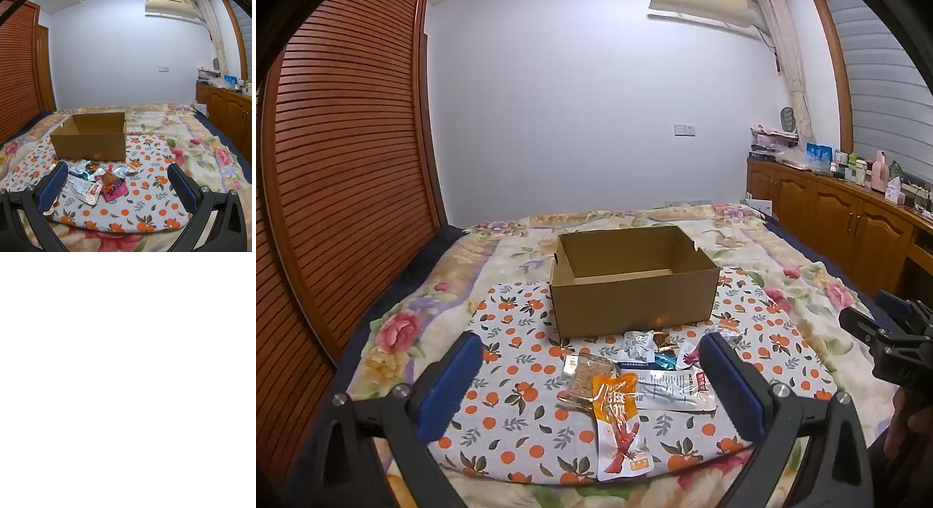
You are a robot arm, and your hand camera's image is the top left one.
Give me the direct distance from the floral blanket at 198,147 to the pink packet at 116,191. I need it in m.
0.461
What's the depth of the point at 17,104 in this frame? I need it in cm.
66.0
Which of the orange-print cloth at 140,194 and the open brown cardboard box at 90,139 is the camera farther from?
open brown cardboard box
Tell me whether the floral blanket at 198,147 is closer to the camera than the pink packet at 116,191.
No
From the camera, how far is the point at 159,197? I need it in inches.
11.7
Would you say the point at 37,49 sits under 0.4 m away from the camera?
No
